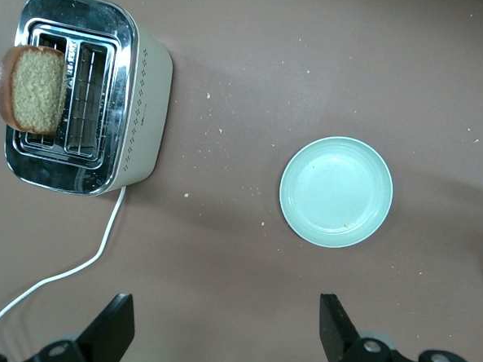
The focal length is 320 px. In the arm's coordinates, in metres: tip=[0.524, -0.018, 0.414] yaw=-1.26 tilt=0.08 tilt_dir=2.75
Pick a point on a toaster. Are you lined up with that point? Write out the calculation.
Toaster: at (147, 105)
Where the gripper would land: (253, 181)
Gap right in the image ≈ -0.149 m
Gap up in the image ≈ 0.130 m
Image right, in the arm's axes = (cos(yaw), sin(yaw)) = (cos(-1.26), sin(-1.26)) = (0.306, -0.952)
Image up, in the arm's axes = (-sin(yaw), cos(yaw)) = (0.952, 0.306)
Move = gap right · image right + gap up · image up = -0.149 · (0.306, -0.952) + 0.130 · (0.952, 0.306) = (0.078, 0.182) m
New position = tip + move = (0.524, -0.018) + (0.078, 0.182) = (0.602, 0.164) m
Length of the move = √(0.078² + 0.182²) = 0.198 m
Lined up (within 0.02 m)? 0.198 ≥ 0.02, so no
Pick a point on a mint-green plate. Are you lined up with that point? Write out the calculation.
Mint-green plate: at (337, 192)
Where the gripper would land: (253, 181)
Gap right in the image ≈ 0.150 m
Gap up in the image ≈ -0.022 m
Image right, in the arm's axes = (cos(yaw), sin(yaw)) = (cos(-1.26), sin(-1.26)) = (0.306, -0.952)
Image up, in the arm's axes = (-sin(yaw), cos(yaw)) = (0.952, 0.306)
Move = gap right · image right + gap up · image up = 0.150 · (0.306, -0.952) + (-0.022) · (0.952, 0.306) = (0.025, -0.150) m
New position = tip + move = (0.524, -0.018) + (0.025, -0.150) = (0.549, -0.168) m
Length of the move = √(0.025² + (-0.150)²) = 0.152 m
Lined up (within 0.02 m)? 0.152 ≥ 0.02, so no
